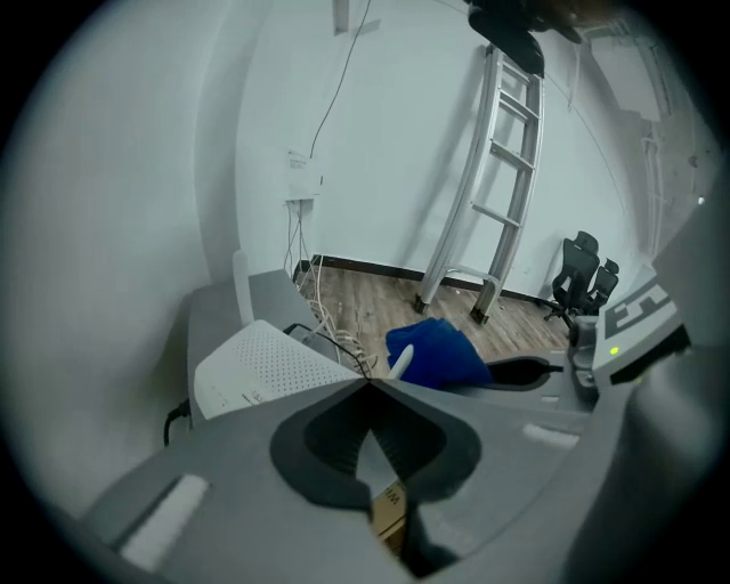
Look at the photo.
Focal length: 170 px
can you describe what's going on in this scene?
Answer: it's a fisheye view of a room with pale walls and a wood-look floor, with gripper parts in the foreground. a white device with antennas and a crumpled blue fabric-like item sit nearby, with loose cables behind them. further back there's a metal ladder by the wall and black office chairs off to the right.
is the camera less than 8 cm away from the router located at (265, 363)
Answer: nope
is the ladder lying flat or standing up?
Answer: it's standing up, leaning against the wall.
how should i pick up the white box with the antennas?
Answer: grip it by its body rather than the antennas, and watch for any cables plugged into it.
